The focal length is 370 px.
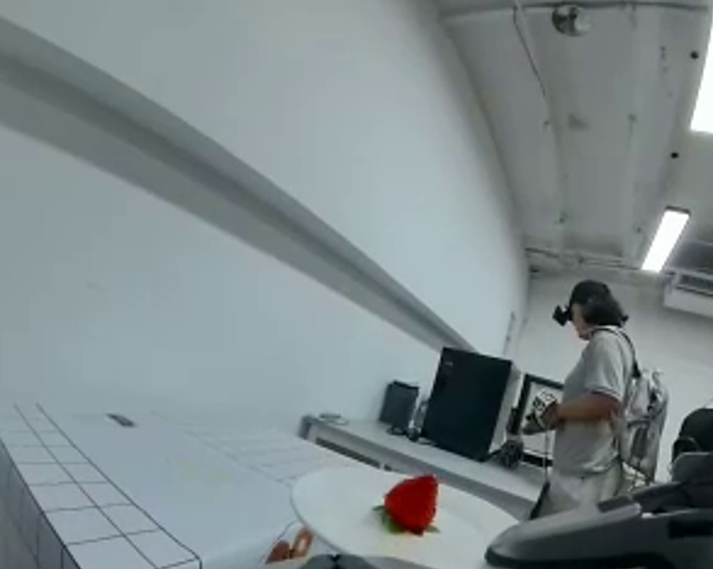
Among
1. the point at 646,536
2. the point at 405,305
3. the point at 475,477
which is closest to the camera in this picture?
the point at 646,536

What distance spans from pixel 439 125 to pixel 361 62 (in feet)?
2.366

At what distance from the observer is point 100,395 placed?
70.1 centimetres

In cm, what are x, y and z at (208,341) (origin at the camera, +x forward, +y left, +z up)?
(93.1, 39.6, -14.0)

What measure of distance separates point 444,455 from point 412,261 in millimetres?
910

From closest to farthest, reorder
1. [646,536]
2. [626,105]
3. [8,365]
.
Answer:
1. [646,536]
2. [8,365]
3. [626,105]

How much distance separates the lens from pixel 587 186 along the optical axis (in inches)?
133.64

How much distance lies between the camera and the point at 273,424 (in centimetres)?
114.4

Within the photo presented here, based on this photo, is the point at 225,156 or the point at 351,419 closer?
the point at 225,156

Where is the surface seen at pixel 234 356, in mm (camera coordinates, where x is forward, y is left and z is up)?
(1004, 349, -196)

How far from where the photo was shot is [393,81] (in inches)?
62.71

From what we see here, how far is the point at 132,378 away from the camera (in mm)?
765

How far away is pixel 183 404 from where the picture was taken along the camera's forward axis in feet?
2.862

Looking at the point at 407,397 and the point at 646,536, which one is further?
the point at 407,397

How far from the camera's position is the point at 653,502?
137 millimetres

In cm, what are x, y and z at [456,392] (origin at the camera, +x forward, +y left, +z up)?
(176.2, -51.0, -53.0)

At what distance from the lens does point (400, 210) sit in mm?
1668

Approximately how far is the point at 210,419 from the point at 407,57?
175.6 cm

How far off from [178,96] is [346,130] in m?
0.656

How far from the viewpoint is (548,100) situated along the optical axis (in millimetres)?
2755

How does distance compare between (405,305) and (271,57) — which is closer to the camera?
(271,57)

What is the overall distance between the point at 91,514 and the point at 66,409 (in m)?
0.444

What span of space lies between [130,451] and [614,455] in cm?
162.3
